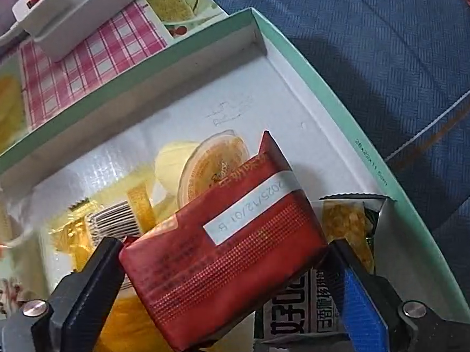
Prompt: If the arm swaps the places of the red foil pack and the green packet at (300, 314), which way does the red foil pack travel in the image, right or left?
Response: right

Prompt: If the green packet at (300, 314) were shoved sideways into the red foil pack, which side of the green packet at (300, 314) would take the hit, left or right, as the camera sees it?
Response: left

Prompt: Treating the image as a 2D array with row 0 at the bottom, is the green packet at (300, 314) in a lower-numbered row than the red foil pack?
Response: yes

